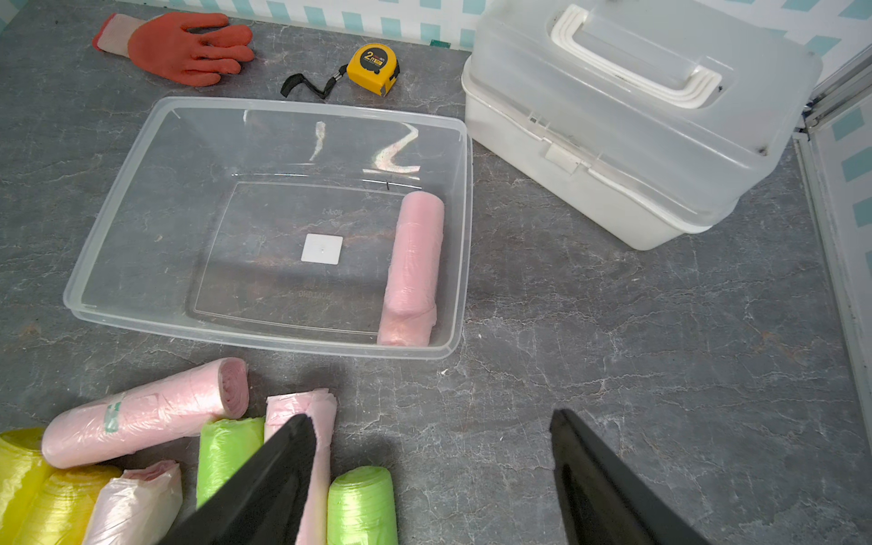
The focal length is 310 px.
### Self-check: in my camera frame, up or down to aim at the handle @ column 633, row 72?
Up.

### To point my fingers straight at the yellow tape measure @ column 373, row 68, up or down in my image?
Up.

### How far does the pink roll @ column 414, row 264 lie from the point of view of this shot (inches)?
Approx. 11.2 inches.

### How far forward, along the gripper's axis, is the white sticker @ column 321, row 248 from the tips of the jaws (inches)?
Approx. 9.6 inches.

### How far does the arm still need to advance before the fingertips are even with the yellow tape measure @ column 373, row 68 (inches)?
Approx. 15.4 inches.

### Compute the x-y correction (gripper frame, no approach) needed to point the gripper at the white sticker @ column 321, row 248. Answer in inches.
Left: 4.8 inches / down: 1.9 inches.

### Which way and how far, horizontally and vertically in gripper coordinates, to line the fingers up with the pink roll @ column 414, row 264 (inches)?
Left: 0.6 inches / down: 1.5 inches.

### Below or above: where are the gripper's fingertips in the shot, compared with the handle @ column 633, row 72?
Below.

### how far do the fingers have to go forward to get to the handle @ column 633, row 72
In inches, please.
Approx. 8.9 inches.

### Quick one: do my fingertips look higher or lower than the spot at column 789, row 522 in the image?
Higher.

